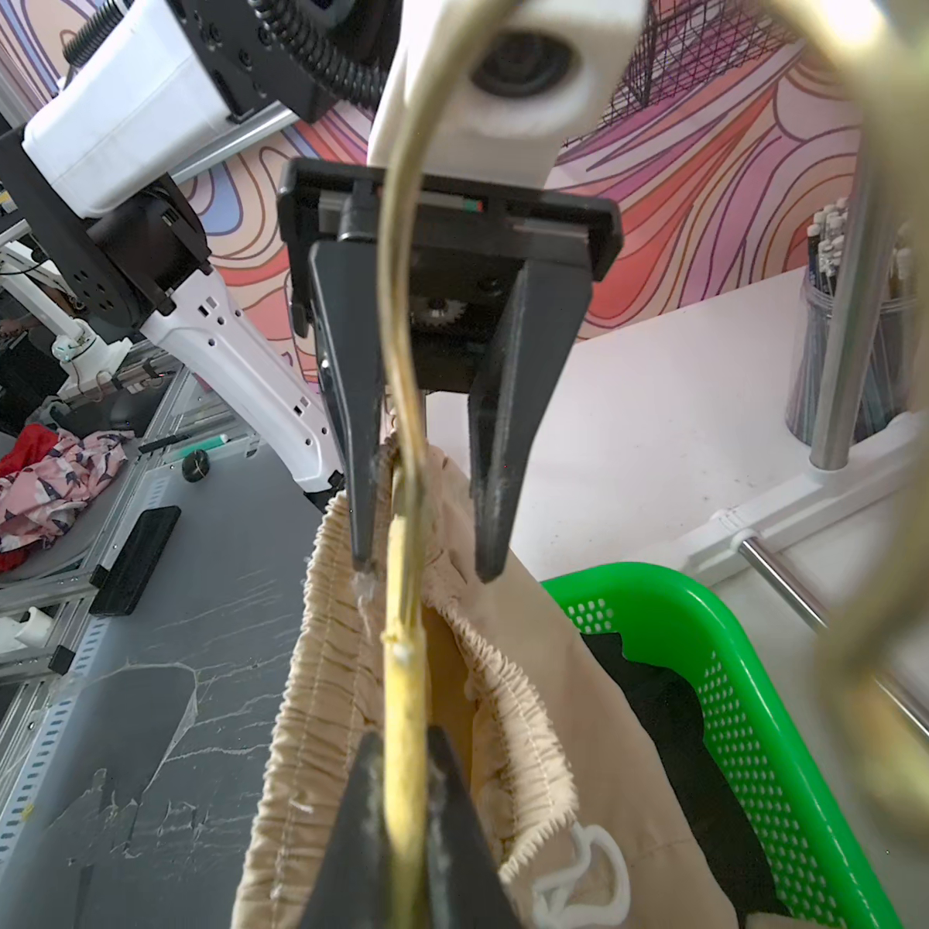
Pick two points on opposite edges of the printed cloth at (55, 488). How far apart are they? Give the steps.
True span ≈ 13.4 cm
Edges: (35, 462), (76, 516)
Span in pixels = √((76 − 35)² + (516 − 462)²) = 68 px
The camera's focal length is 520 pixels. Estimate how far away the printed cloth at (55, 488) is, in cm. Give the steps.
Distance = focal length × true span ÷ span in pixels = 520 × 13.4 ÷ 68 = 102.5 cm
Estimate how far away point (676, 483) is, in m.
0.507
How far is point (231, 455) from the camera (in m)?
0.863
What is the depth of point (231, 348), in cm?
42.1
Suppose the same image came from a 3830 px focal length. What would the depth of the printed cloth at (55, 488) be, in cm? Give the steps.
Distance = focal length × true span ÷ span in pixels = 3830 × 13.4 ÷ 68 = 754.7 cm
